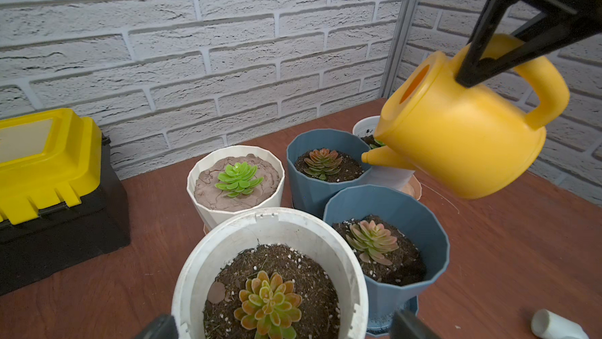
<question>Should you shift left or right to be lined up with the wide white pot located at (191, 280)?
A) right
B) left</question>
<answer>B</answer>
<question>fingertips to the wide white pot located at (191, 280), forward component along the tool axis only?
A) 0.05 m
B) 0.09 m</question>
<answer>B</answer>
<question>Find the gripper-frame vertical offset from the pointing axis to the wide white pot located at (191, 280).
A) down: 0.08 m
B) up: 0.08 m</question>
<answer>A</answer>
